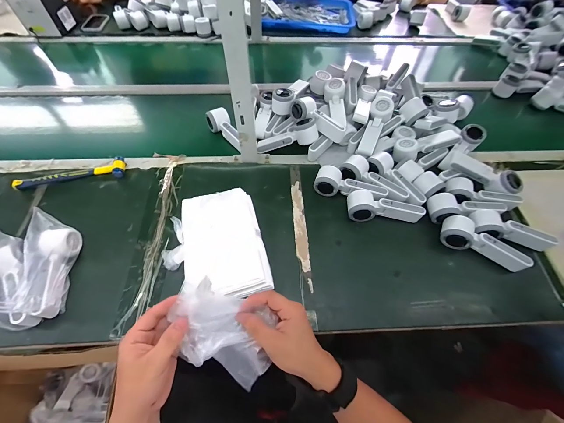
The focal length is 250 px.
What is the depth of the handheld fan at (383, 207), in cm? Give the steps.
Opposite edges: (347, 207), (425, 209)
Physical size across the line of sight ≈ 17.8 cm
Size in pixels = √((425 − 347)² + (209 − 207)²) = 78 px
Distance = focal length × physical size ÷ size in pixels = 250 × 17.8 ÷ 78 = 57.1 cm
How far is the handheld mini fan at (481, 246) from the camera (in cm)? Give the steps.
Opposite edges: (441, 226), (533, 261)
Physical size across the line of sight ≈ 20.7 cm
Size in pixels = √((533 − 441)² + (261 − 226)²) = 98 px
Distance = focal length × physical size ÷ size in pixels = 250 × 20.7 ÷ 98 = 52.8 cm
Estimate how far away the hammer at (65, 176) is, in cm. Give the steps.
Opposite edges: (14, 189), (126, 165)
Physical size across the line of sight ≈ 28.5 cm
Size in pixels = √((126 − 14)² + (189 − 165)²) = 115 px
Distance = focal length × physical size ÷ size in pixels = 250 × 28.5 ÷ 115 = 62.0 cm
